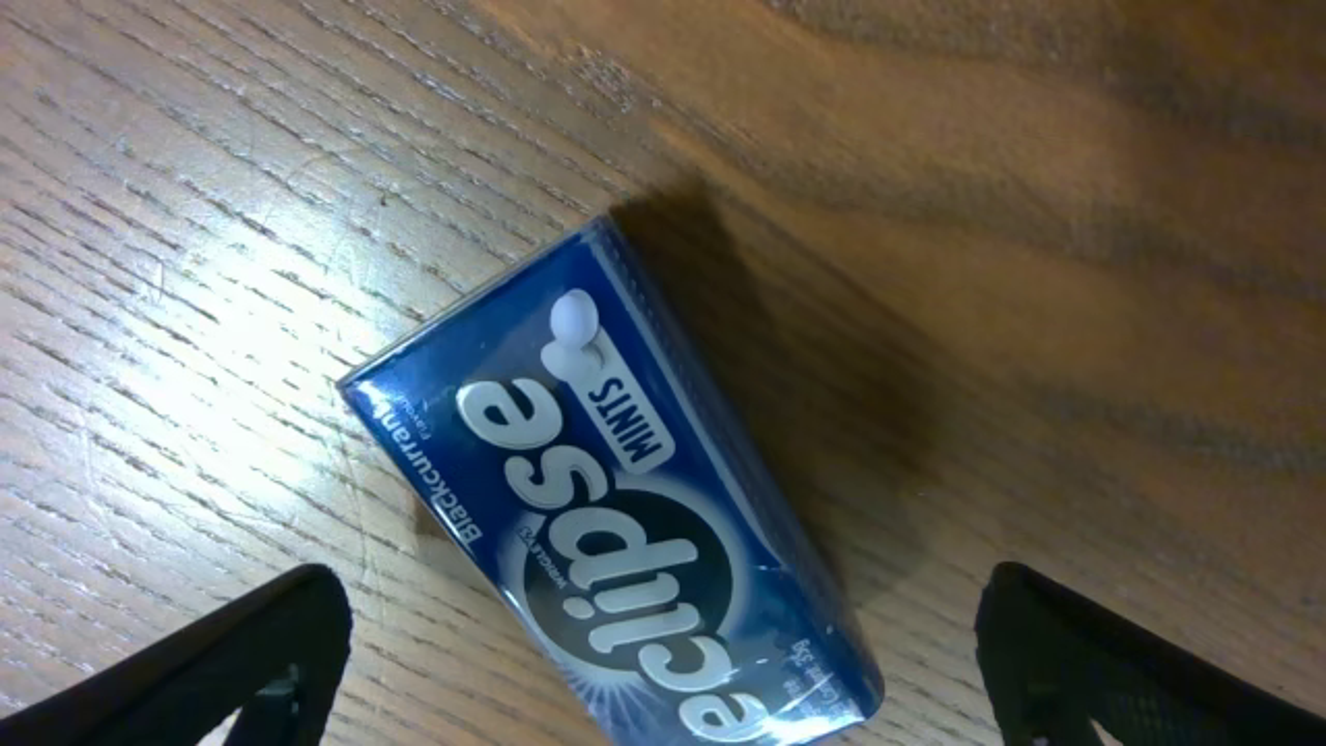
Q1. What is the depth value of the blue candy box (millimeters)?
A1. Around 80 mm

